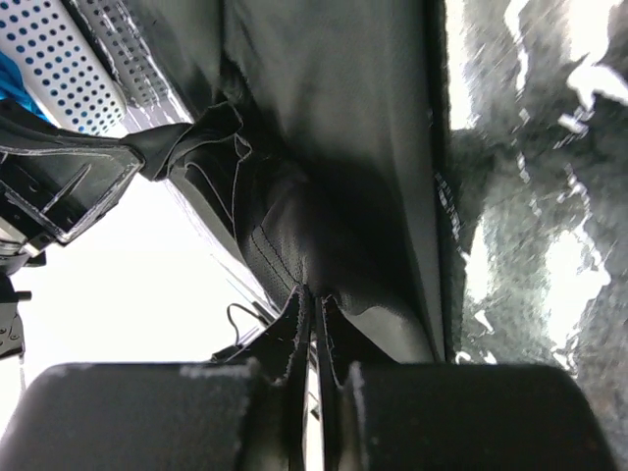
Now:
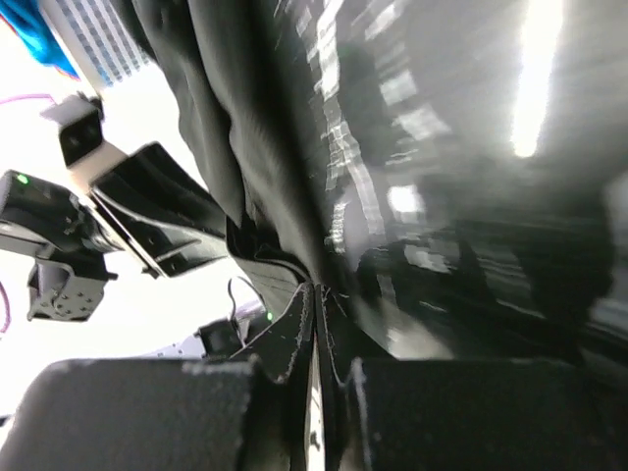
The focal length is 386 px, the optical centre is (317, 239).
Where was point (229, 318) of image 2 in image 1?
[234, 344]
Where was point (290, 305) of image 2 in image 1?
on the gripper
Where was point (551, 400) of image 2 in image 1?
on the gripper
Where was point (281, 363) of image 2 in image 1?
on the gripper
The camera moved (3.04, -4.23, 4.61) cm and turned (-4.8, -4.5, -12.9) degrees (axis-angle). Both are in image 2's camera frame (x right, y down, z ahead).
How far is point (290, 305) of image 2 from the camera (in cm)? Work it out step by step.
Match in image 1: it moves with the camera, so can't triangulate
Estimated depth ≈ 11.5 cm
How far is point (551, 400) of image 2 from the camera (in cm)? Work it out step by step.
Match in image 1: it moves with the camera, so can't triangulate
Estimated depth ≈ 3.1 cm
